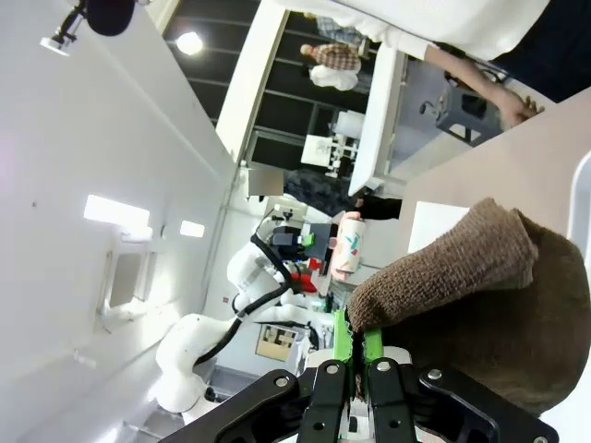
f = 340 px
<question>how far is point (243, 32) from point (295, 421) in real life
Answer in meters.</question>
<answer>approx 6.648 meters</answer>
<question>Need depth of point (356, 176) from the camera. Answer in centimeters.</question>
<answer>Its depth is about 198.3 centimeters.</answer>
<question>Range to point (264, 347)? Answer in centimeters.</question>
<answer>Close to 311.4 centimeters.</answer>
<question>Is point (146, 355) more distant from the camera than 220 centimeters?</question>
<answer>yes</answer>
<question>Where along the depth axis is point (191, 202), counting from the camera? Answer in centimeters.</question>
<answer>Point (191, 202) sits about 418.4 centimeters away.</answer>
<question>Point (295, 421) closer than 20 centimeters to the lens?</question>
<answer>yes</answer>
